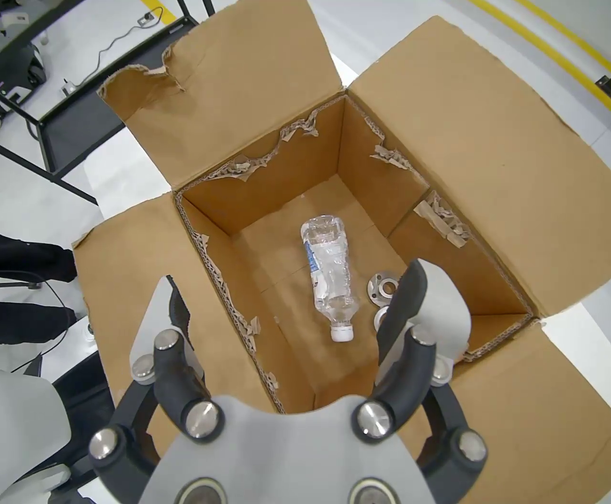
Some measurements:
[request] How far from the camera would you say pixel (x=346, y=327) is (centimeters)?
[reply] 33.5
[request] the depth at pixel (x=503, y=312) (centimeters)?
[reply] 23.3
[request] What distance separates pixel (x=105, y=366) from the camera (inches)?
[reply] 7.6
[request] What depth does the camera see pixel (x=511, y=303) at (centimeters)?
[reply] 21.9
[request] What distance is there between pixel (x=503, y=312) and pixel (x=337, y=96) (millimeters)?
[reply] 300
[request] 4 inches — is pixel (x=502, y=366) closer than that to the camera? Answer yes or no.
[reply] No.
